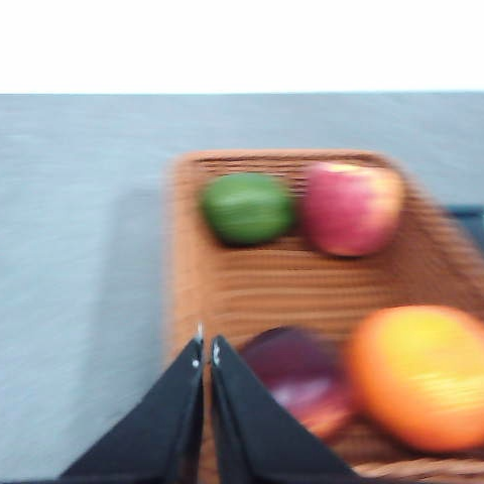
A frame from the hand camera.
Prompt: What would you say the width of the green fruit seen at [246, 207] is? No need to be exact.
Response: 7 centimeters

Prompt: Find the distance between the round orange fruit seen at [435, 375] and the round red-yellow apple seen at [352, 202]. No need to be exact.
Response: 15 centimeters

